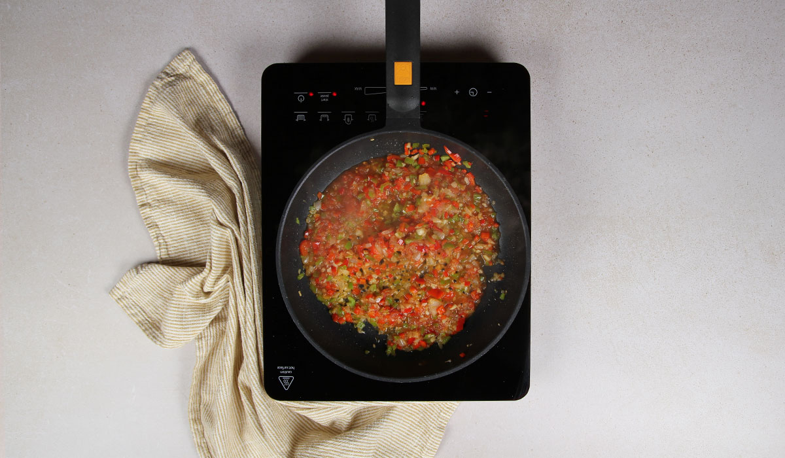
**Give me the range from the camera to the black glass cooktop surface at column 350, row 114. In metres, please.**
Approx. 0.598m

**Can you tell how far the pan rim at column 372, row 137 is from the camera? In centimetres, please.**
Approx. 57.8cm

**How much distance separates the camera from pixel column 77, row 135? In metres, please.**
Approx. 0.665m

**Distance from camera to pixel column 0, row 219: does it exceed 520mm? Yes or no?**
Yes

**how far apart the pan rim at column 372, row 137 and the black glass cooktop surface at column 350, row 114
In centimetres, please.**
Approx. 4.0cm

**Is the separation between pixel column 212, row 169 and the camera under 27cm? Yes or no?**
No

